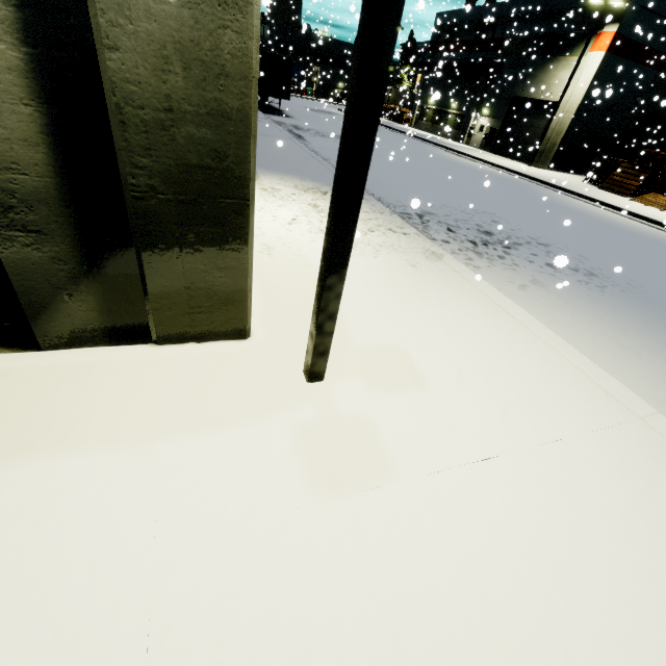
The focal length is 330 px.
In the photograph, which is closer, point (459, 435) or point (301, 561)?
point (301, 561)

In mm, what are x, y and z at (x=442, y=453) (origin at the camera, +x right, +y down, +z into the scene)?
(982, 1075, 2979)

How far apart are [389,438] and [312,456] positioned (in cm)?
73

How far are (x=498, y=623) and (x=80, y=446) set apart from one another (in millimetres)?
3073

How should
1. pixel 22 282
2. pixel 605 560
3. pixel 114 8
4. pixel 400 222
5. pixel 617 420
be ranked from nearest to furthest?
pixel 114 8, pixel 605 560, pixel 22 282, pixel 617 420, pixel 400 222

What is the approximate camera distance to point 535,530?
2.56 m

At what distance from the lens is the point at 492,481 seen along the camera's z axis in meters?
2.84

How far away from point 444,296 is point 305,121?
93.4ft

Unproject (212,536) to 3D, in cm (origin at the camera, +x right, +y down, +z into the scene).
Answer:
(-78, 131, 215)

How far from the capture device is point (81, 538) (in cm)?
202

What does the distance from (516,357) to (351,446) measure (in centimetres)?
282

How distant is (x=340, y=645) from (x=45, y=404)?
2779 millimetres

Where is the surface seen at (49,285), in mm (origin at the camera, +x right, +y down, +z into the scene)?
(-2525, -422, 2965)

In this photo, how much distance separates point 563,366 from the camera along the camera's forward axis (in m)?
4.43

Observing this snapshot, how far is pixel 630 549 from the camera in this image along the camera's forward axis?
2553mm

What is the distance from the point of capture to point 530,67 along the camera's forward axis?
27781 mm

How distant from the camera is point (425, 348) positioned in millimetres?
4234

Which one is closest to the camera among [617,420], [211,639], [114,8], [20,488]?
[211,639]

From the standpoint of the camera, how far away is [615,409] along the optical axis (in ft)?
12.8

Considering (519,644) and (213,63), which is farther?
(213,63)

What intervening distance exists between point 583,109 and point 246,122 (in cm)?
3297

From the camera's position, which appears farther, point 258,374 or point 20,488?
point 258,374

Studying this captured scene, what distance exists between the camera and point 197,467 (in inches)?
98.2
